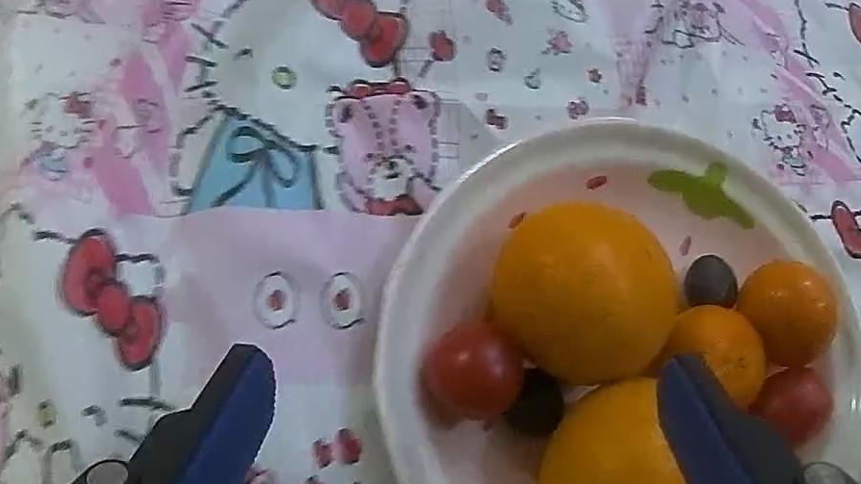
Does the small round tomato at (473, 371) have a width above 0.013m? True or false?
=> true
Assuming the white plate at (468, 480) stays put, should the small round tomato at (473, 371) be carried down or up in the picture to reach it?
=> down
